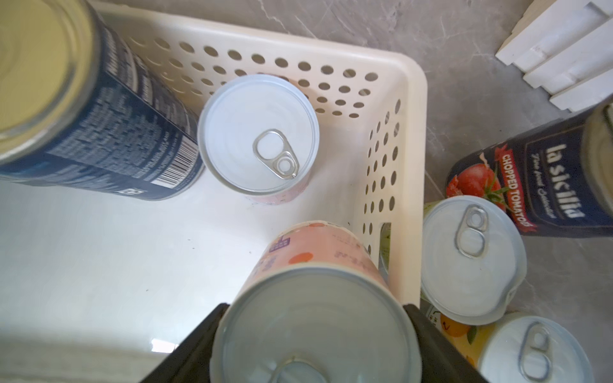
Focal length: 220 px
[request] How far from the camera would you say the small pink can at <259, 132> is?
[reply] 0.138 meters
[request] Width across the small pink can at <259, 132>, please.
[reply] 0.077 meters
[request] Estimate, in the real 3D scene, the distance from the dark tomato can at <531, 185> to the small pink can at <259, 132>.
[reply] 0.170 meters
